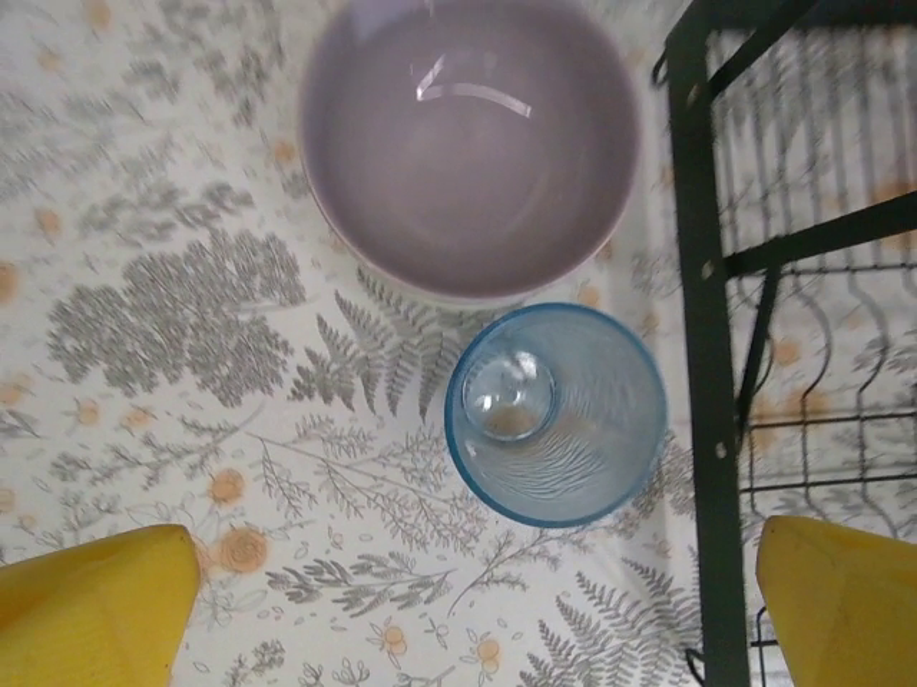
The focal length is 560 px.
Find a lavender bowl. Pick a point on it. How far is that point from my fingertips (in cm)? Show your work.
Where the fingertips would meet: at (474, 548), depth ≈ 9.4 cm
Lavender bowl: at (470, 143), depth ≈ 31.3 cm
Ahead = object depth - fingertip depth = 31.3 - 9.4 = 21.9 cm
Right of the fingertips ≈ 0.2 cm
Down from the fingertips ≈ -14.7 cm
Total distance = √(ahead² + right² + down²) = √(21.9² + 0.2² + (-14.7)²) = 26.4 cm
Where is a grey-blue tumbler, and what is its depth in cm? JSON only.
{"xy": [556, 412], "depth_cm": 33.7}
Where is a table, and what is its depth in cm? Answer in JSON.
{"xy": [172, 315], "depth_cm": 33.5}
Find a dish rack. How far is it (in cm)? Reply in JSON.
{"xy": [702, 285], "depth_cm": 30.0}
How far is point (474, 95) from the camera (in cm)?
29.3
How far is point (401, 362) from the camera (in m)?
0.34
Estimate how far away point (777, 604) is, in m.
0.09
